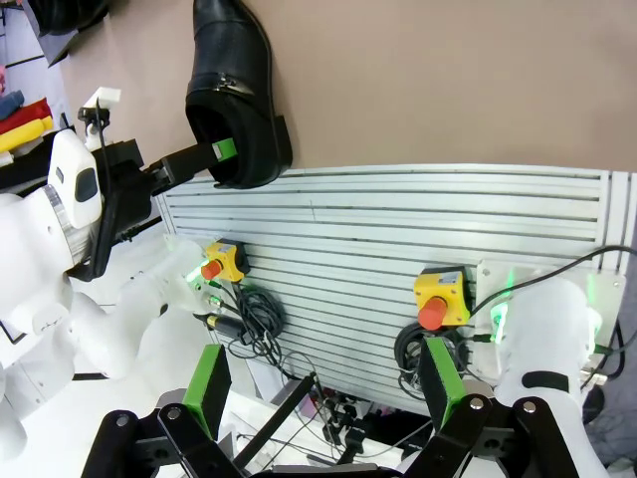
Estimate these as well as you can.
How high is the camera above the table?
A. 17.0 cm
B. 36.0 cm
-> B.
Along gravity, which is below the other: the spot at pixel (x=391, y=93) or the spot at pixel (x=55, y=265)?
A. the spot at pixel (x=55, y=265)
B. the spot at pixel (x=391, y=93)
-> B.
